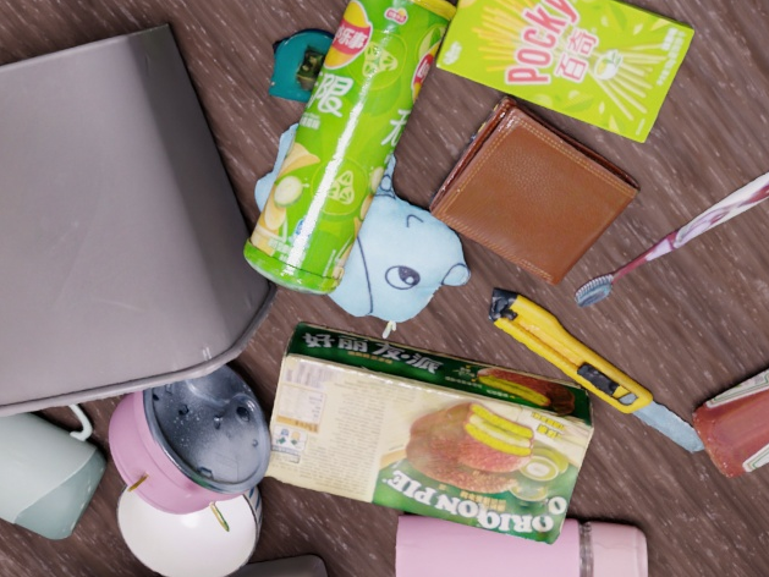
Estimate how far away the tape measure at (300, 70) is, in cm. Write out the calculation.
Edge pixels: (308, 28), (287, 100)
Real size ~ 5.3 cm
Size in the image = sqrt((308 - 287)**2 + (100 - 28)**2) = 75 px
Focal length ~ 1120 px
Depth = focal length * real size / size in the image = 1120 * 5.3 / 75 = 79.1 cm
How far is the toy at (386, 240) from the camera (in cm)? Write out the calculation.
Edge pixels: (285, 131), (427, 305)
Real size ~ 16.6 cm
Size in the image = sqrt((427 - 285)**2 + (305 - 131)**2) = 225 px
Depth = focal length * real size / size in the image = 1120 * 16.6 / 225 = 82.6 cm
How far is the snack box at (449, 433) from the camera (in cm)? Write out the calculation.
Edge pixels: (273, 397), (580, 468)
Real size ~ 24.5 cm
Size in the image = sqrt((580 - 273)**2 + (468 - 397)**2) = 315 px
Depth = focal length * real size / size in the image = 1120 * 24.5 / 315 = 87.1 cm
